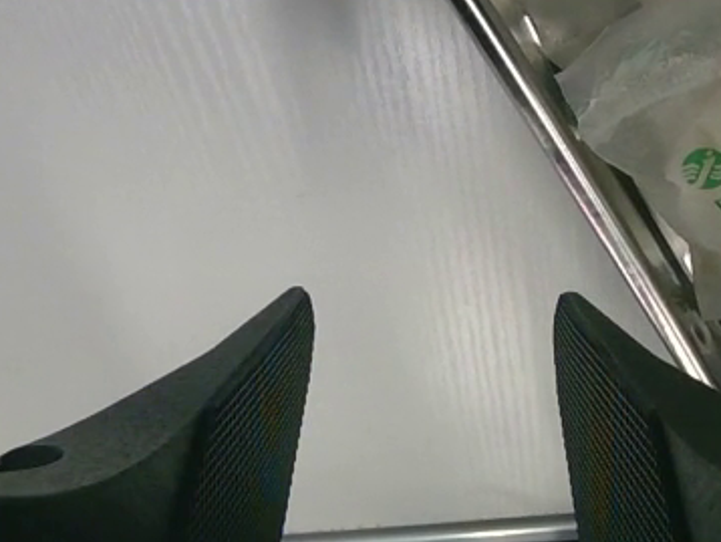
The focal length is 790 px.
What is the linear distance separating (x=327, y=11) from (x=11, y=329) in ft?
0.505

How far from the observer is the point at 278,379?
122 millimetres

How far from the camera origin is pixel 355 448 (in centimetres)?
29.1

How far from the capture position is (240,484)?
0.102 metres

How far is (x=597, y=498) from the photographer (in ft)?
0.363

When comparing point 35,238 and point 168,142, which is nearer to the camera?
point 168,142

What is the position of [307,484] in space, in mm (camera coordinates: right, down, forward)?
(-19, 80, 306)

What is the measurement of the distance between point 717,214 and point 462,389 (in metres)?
0.136

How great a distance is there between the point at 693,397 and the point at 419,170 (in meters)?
0.128

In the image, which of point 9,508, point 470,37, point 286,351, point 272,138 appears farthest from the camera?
point 272,138

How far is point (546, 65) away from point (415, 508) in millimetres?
190

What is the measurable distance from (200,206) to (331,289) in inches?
1.81

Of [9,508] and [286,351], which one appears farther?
[286,351]

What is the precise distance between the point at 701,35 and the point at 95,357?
214 mm

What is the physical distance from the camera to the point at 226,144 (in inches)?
8.38

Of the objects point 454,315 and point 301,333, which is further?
point 454,315

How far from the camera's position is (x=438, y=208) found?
0.721 ft

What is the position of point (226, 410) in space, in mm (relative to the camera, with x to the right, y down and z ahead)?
(-15, 16, 95)

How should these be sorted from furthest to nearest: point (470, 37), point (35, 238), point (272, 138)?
point (35, 238), point (272, 138), point (470, 37)

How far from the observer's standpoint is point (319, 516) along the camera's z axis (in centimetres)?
31.9

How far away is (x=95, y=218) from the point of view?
23.4 centimetres

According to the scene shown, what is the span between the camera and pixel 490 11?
0.180 meters

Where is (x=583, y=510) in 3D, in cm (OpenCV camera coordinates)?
(3.4, 3.7, 12.1)
